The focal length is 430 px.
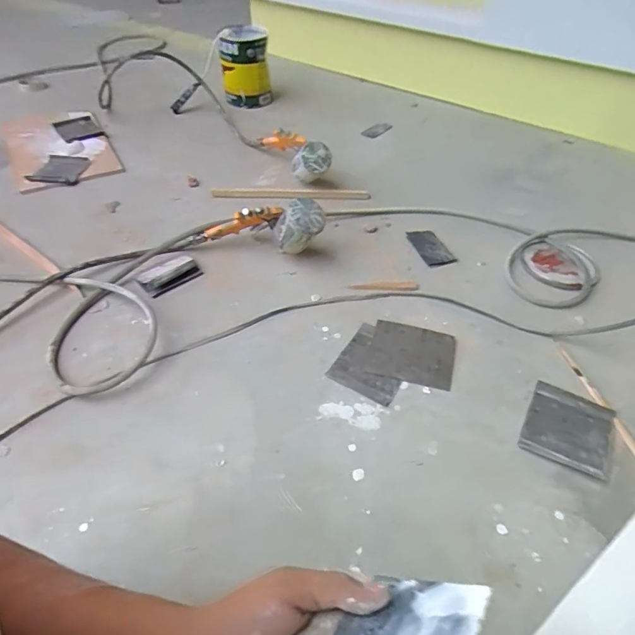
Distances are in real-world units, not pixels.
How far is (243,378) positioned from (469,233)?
2.003 feet

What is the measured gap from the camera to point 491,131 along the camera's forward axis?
1.358 m

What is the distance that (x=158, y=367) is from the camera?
2.341 ft

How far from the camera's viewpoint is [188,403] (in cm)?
67.1

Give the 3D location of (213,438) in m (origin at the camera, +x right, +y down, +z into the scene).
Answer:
(-0.152, 0.177, 0.627)

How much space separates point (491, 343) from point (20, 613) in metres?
0.716

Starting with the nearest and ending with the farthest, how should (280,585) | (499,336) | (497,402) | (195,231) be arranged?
(280,585), (497,402), (499,336), (195,231)

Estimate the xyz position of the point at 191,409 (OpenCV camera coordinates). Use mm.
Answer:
(-195, 142, 663)

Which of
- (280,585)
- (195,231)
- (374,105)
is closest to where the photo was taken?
(280,585)

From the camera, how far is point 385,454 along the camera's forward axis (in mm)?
615

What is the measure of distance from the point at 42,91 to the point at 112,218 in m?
0.996

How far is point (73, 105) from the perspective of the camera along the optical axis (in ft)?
5.175

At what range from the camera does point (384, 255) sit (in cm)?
93.2

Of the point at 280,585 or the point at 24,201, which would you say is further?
the point at 24,201

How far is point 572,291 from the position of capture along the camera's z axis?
86.7 cm

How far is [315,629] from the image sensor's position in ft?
0.824

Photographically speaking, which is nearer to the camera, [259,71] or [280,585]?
[280,585]

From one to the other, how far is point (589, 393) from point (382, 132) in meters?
1.004

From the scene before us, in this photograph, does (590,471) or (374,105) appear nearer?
(590,471)

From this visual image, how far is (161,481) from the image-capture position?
57.9 centimetres

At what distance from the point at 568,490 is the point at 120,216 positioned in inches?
41.43

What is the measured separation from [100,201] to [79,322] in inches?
17.43

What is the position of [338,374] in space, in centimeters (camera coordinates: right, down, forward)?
(3.4, 9.5, 71.1)
